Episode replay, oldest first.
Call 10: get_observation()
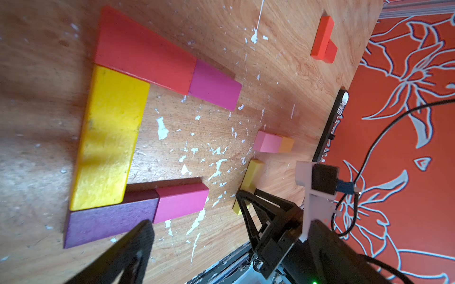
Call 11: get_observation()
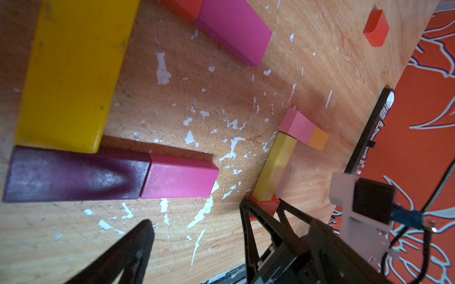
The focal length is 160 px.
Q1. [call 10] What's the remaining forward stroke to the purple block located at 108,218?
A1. 1.9cm

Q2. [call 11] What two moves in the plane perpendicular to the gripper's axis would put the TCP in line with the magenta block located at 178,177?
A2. 4.0cm to the left, then 0.6cm up

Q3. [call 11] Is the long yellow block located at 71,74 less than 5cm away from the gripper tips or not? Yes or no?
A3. no

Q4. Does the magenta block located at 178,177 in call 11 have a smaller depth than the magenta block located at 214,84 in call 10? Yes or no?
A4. yes

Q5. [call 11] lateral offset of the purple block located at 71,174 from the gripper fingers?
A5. 8.5cm to the left

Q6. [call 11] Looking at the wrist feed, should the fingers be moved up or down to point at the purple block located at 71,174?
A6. up

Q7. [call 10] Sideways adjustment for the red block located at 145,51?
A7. 5.5cm to the left

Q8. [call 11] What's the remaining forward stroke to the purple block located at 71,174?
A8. 0.5cm

